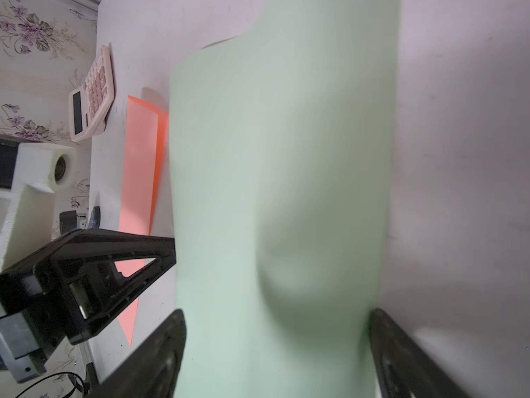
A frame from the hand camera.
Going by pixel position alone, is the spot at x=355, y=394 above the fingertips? no
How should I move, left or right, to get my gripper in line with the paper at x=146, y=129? left
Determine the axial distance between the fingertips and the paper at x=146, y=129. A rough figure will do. approx. 8 inches
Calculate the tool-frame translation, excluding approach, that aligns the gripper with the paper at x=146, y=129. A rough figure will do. left: 6 inches; up: 1 inch
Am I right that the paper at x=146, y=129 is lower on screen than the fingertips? no
